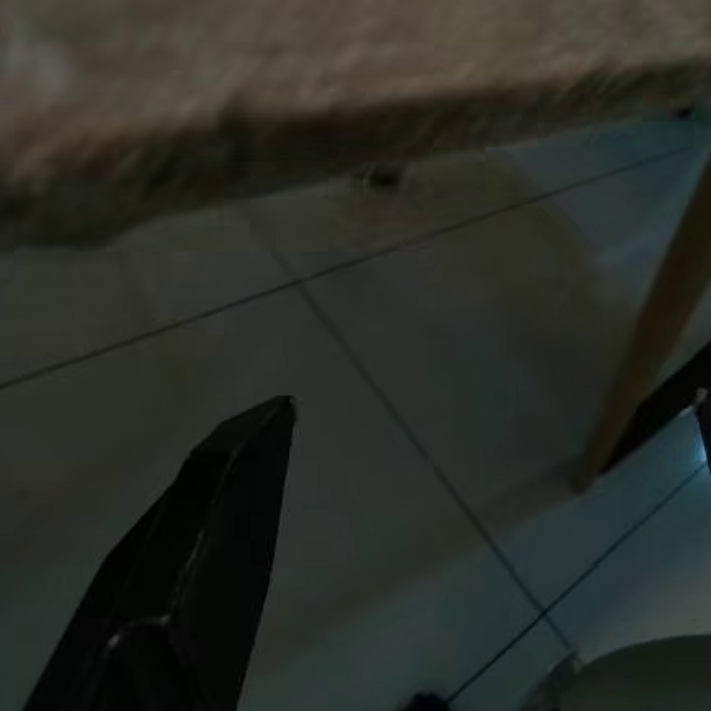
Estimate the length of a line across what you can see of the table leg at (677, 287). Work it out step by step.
True size ≈ 4.6 cm
Opposite edges: (656, 277), (700, 299)
Apparent size = √((700 − 656)² + (299 − 277)²) = 49 px
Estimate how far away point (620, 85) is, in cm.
11.5
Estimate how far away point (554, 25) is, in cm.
11.2
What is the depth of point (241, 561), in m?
0.08
